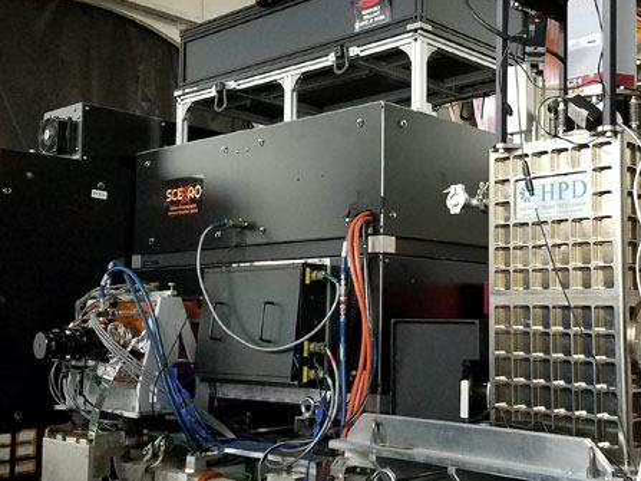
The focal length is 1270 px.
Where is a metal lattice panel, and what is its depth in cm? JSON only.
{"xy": [597, 286], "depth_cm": 248.6}
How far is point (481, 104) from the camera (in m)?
3.985
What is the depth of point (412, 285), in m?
3.140
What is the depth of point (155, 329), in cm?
326.9
